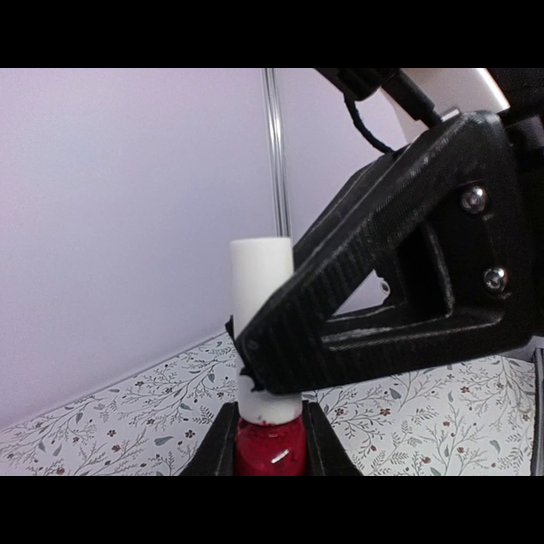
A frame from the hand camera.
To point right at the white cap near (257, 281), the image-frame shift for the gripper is up.
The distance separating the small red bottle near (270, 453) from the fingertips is 0.03 m.
